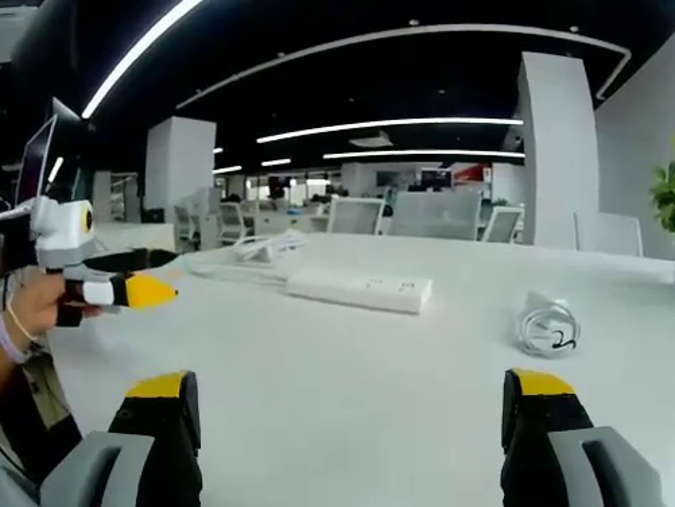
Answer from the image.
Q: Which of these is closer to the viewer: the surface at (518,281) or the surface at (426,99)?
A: surface at (518,281)
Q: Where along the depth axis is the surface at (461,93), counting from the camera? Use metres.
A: 3.13
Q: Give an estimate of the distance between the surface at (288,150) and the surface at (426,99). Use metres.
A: 2.39
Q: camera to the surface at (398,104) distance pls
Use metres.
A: 3.79
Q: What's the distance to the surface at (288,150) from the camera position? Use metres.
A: 4.58
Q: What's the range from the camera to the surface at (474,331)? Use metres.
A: 0.28
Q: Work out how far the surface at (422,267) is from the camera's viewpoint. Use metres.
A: 0.59
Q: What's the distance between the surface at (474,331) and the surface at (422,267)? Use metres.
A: 0.32
